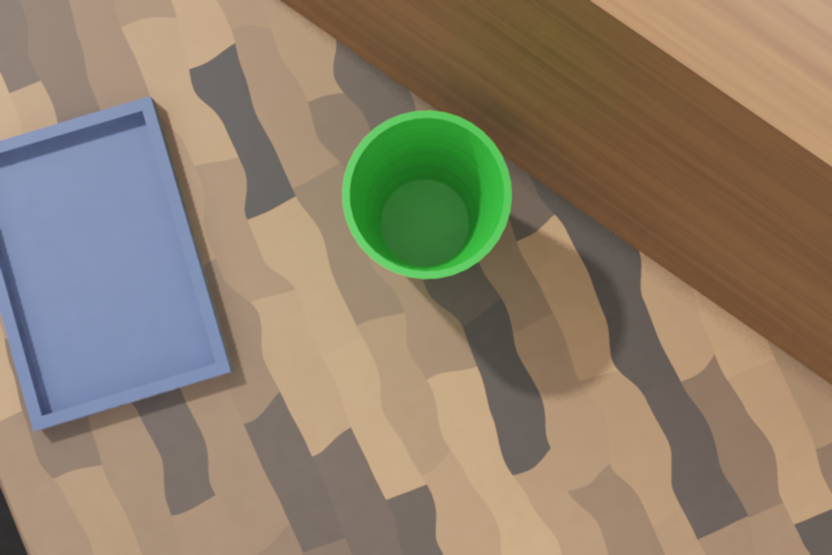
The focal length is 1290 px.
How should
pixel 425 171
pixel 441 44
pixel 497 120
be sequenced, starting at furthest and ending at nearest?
pixel 425 171 > pixel 497 120 > pixel 441 44

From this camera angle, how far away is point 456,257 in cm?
60.6

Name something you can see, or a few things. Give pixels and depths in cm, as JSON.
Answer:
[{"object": "tray", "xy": [101, 267], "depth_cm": 62.7}]

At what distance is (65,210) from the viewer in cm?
63.0

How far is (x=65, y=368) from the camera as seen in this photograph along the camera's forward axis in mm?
623

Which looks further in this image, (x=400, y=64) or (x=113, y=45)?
(x=113, y=45)

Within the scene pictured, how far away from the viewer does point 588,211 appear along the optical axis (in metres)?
0.62

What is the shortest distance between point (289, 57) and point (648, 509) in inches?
11.10

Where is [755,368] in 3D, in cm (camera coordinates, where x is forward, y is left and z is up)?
(62.7, -16.5, -4.4)

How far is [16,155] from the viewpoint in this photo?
0.63 metres

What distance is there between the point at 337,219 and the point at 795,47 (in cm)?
31.0

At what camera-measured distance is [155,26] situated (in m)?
0.64

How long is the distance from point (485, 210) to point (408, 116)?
0.07 metres

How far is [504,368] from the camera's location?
627 millimetres

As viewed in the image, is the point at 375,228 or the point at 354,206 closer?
the point at 354,206

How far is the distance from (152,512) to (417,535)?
128mm

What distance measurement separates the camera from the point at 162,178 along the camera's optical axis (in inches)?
24.46

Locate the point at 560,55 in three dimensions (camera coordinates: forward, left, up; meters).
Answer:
(0.425, -0.048, 0.073)
